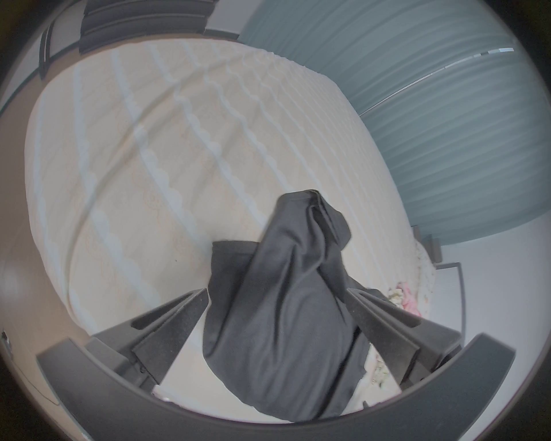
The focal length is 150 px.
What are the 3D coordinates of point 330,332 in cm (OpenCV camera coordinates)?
(9.8, 19.6, 21.1)

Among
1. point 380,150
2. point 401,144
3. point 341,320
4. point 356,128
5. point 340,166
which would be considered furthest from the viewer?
point 380,150

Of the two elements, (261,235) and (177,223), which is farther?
(261,235)

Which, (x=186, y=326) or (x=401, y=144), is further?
(x=401, y=144)

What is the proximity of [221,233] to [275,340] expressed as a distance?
15.0 centimetres

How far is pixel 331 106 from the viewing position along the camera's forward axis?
0.507 m

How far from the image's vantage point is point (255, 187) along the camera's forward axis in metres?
0.198

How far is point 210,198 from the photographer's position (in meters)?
0.160

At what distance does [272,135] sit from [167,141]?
0.171 meters

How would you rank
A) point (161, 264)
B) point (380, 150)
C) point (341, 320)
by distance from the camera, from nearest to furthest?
point (161, 264) < point (341, 320) < point (380, 150)

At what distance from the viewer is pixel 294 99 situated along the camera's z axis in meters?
0.334

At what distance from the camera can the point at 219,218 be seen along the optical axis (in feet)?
0.527

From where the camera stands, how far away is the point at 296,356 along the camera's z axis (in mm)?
164

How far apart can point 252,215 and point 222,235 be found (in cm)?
4.6

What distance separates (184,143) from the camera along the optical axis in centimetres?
15.3

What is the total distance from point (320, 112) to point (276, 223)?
1.429ft

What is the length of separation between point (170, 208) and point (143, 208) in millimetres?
28

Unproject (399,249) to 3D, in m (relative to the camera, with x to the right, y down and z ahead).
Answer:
(0.624, 0.146, 0.597)

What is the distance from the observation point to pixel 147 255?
110 millimetres

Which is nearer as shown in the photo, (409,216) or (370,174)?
(370,174)

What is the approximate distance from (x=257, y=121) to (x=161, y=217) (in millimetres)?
217

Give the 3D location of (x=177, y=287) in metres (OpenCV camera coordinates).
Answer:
(-0.092, 0.064, 0.119)

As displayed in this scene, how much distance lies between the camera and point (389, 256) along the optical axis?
46.6 centimetres
